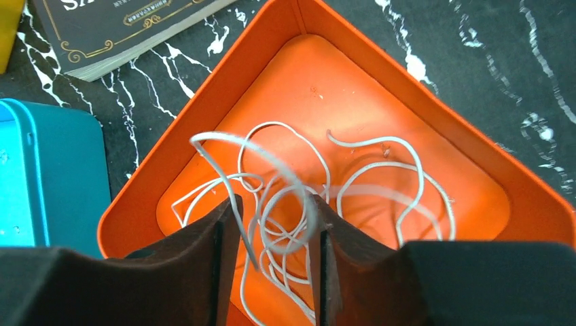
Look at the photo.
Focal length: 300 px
Please report the left/right offset of the orange tray at pixel (305, 75) from the gripper. Use a full sentence.
=> The side-to-side move that centers the gripper on the orange tray at pixel (305, 75) is 0.8 in right.
Please say whether the light blue tray at pixel (54, 188) lies to the right of the robot's hand. Write 1 for yes and 0 for no.
=> 0
Tell me the along-axis distance from the gripper's tips to the light blue tray at pixel (54, 188). Use a full sentence.
=> Looking down the gripper's axis, the fingertips are behind the light blue tray at pixel (54, 188) by 1.1 in.
